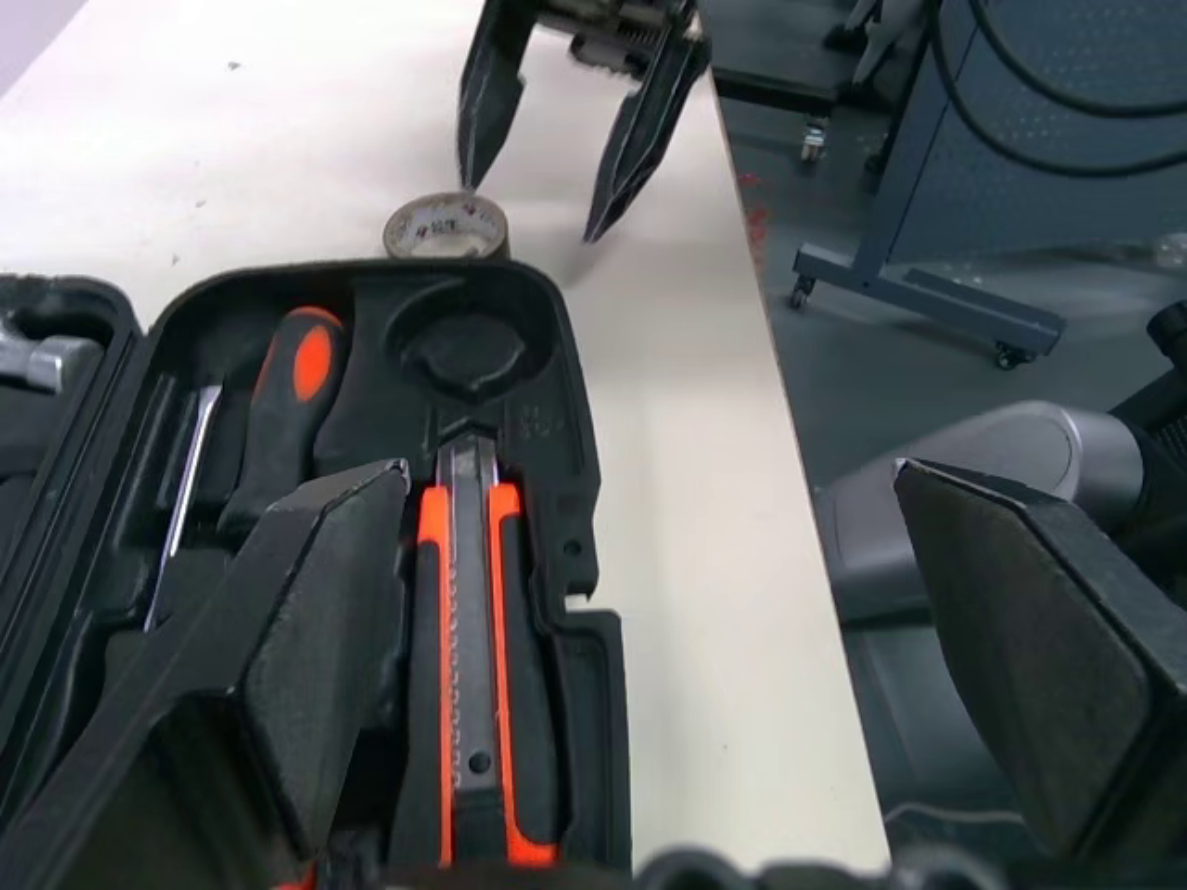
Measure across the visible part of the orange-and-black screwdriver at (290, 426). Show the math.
Physical size: about 2.1 cm
Endpoints: (249, 412), (314, 435)
Apparent size = sqrt((314 - 249)^2 + (435 - 412)^2) = 69 px
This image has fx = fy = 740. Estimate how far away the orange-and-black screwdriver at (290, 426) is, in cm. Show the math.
Distance from the camera = focal length * physical size / apparent size = 740 * 2.1 / 69 = 22.5 cm
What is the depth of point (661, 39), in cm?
25.4
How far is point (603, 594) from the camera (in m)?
0.21
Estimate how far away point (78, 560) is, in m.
0.19
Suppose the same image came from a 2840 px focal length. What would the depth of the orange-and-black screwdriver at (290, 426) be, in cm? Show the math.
Distance from the camera = focal length * physical size / apparent size = 2840 * 2.1 / 69 = 86.4 cm
